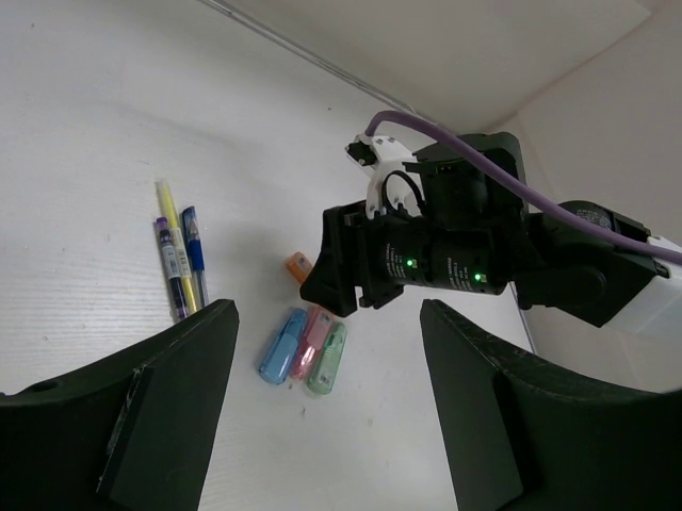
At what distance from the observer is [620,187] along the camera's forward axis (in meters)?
0.767

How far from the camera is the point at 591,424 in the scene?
4.7 cm

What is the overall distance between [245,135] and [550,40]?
617 mm

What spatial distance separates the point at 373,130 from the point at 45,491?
13.14 inches

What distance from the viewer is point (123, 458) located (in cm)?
7.3

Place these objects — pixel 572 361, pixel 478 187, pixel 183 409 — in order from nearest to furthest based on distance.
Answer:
pixel 183 409
pixel 478 187
pixel 572 361

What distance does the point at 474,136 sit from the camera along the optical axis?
288mm

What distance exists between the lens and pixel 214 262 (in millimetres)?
394

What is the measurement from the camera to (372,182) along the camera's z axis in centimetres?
35.2

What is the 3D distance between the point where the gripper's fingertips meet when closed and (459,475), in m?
0.069

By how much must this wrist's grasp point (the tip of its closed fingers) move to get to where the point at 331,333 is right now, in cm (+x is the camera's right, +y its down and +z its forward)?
(-0.7, 6.2, 30.0)

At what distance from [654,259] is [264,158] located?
1.289 feet

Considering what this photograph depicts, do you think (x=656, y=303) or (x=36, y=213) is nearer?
(x=656, y=303)

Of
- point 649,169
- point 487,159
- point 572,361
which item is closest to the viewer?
point 487,159

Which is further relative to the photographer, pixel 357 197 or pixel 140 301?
pixel 357 197

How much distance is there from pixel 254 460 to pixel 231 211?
23.8cm

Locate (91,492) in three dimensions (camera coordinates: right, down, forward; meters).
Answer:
(-0.042, 0.038, 0.068)

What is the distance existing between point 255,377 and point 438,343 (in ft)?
0.945

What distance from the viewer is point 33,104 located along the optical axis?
33.6cm

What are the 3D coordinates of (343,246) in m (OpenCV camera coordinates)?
(0.000, -0.013, 0.361)

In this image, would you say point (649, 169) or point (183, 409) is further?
point (649, 169)

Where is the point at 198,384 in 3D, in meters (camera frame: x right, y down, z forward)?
(-0.038, 0.033, 0.110)

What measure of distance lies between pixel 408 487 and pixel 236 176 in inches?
15.21

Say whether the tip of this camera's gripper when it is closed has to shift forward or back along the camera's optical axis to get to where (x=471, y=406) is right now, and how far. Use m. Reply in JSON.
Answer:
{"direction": "back", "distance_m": 0.058}

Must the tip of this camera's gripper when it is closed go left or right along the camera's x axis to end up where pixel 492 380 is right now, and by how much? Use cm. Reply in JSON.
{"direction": "right", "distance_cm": 3.4}

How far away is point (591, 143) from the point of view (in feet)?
2.657

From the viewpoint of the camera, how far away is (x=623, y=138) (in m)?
0.767
